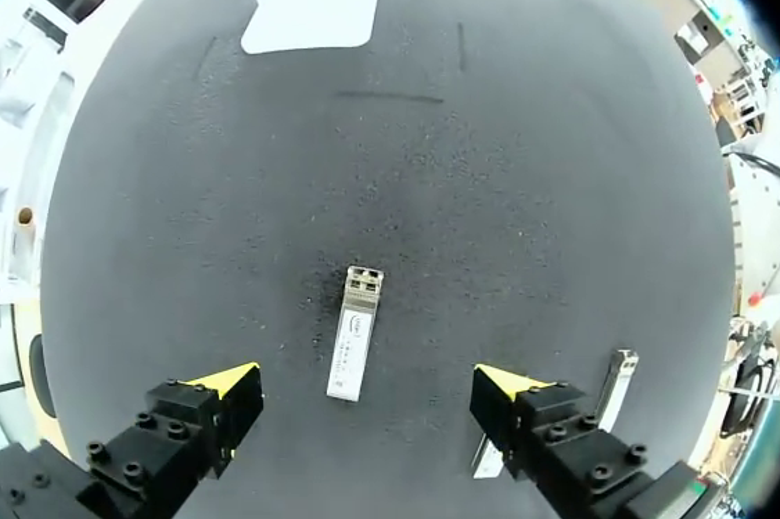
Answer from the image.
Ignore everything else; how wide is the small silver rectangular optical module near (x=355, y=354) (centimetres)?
1.4

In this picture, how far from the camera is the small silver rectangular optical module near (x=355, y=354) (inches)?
4.6

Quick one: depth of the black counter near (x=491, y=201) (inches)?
4.8

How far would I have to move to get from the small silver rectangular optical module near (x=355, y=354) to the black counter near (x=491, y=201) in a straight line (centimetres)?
9.1

